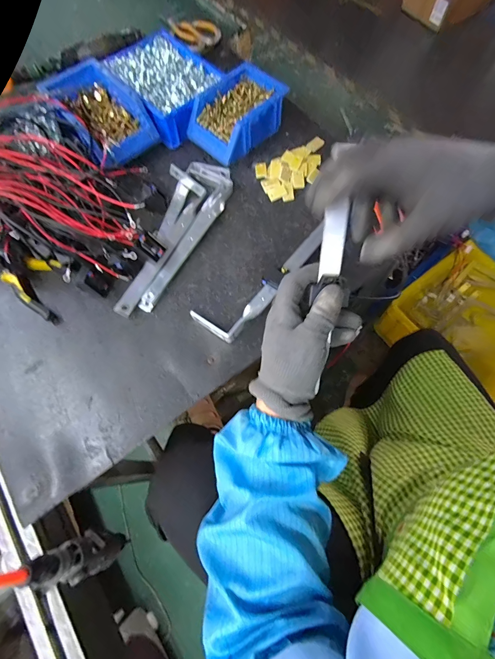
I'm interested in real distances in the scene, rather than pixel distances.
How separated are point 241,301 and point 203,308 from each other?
0.06 metres

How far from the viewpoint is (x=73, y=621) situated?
0.34 m

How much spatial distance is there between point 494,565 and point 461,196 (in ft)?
0.81

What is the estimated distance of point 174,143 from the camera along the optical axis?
569 millimetres

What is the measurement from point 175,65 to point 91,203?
1.082 feet

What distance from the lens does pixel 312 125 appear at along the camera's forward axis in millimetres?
575

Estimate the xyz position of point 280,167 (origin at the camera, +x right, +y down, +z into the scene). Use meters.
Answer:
(0.057, -0.281, 0.546)

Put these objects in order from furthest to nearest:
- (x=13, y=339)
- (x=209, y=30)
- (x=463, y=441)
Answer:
(x=209, y=30) > (x=463, y=441) > (x=13, y=339)

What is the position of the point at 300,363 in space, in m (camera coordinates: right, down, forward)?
(0.047, 0.030, 0.278)

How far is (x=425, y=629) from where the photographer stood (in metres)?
0.19

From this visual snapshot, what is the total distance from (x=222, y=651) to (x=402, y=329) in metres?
1.02

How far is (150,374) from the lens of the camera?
42.5cm

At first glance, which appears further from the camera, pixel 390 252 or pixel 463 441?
pixel 463 441

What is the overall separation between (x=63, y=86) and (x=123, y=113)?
106 mm

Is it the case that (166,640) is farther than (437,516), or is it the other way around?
(166,640)

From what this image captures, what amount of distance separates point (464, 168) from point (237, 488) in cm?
31.9

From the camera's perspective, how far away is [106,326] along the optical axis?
453mm

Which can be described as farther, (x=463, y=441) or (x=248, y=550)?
(x=463, y=441)

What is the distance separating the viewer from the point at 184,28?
27.28 inches

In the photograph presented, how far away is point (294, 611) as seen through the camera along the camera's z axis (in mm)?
255

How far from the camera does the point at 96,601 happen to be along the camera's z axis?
387 millimetres

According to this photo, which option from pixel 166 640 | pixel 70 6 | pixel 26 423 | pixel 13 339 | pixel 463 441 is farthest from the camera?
pixel 166 640

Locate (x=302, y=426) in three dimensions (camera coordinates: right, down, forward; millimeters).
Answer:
(51, 90, 291)
